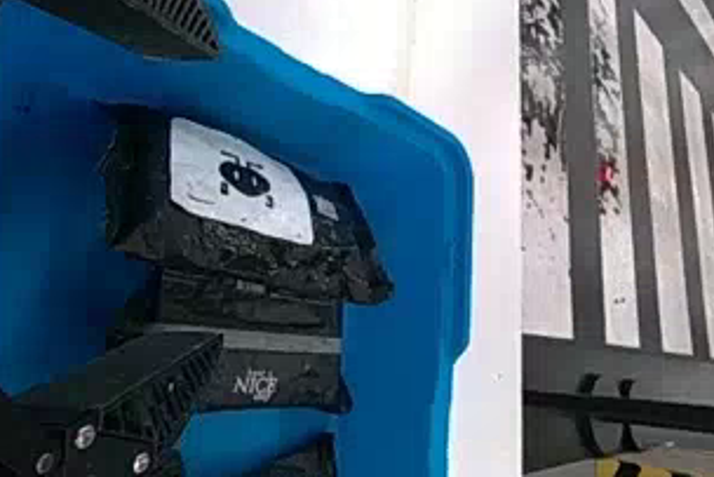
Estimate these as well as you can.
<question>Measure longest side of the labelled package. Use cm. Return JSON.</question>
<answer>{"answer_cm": 12.9}</answer>
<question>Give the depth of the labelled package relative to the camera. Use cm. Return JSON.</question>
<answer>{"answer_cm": 22.6}</answer>
